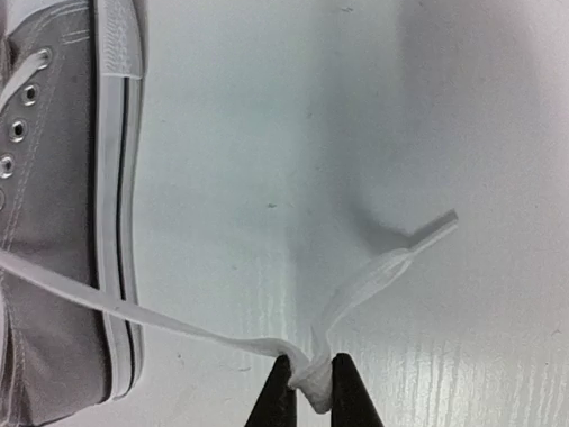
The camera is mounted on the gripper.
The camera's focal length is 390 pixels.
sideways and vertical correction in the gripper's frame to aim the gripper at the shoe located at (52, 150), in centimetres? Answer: Left: 11.2 cm, up: 3.6 cm
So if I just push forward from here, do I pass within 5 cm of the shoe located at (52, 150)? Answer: Nope
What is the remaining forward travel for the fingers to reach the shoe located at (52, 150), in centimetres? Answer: 6.5 cm
